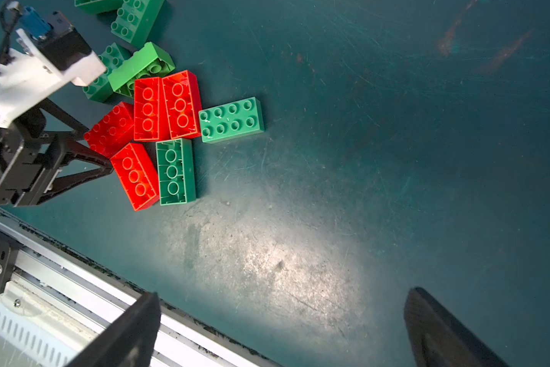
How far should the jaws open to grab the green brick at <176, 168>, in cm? About 3.8 centimeters across.
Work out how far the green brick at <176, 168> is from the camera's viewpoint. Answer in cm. That's 27.1 centimeters.
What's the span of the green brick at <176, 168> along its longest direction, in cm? 6.4 centimeters, roughly.
